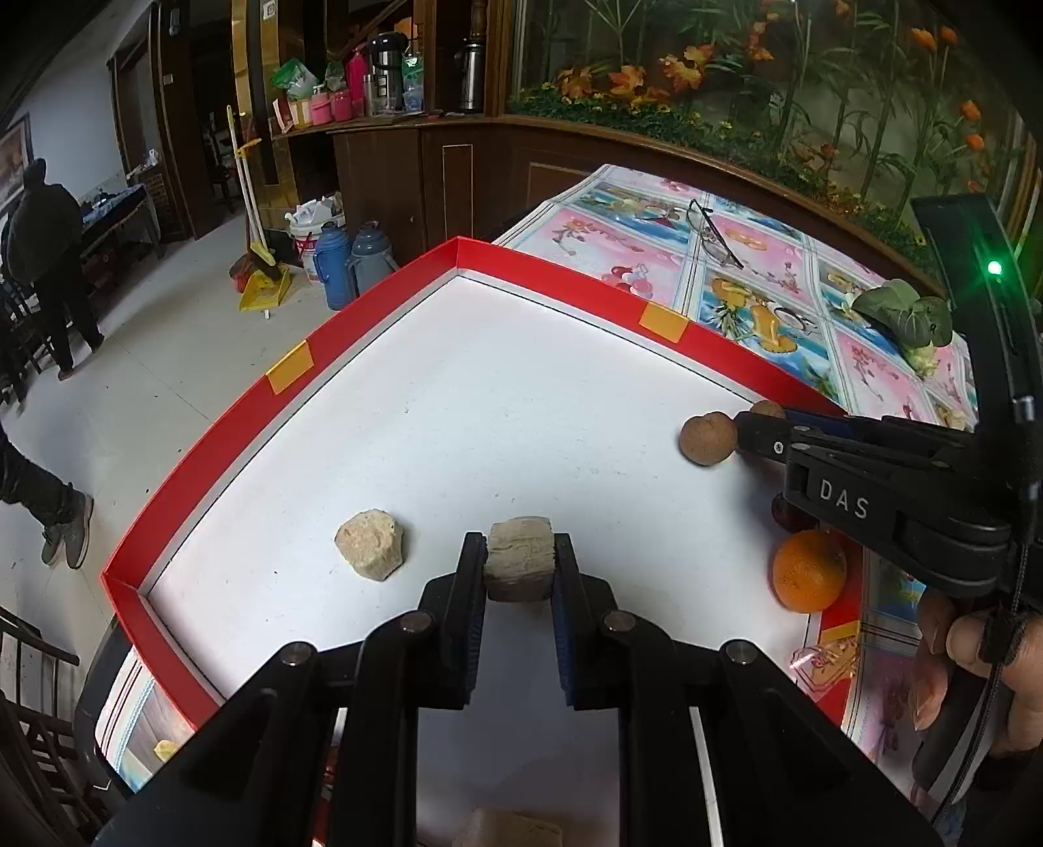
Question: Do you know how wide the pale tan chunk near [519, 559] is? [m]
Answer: 0.017 m

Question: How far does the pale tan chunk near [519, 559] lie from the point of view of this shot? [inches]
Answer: 4.0 in

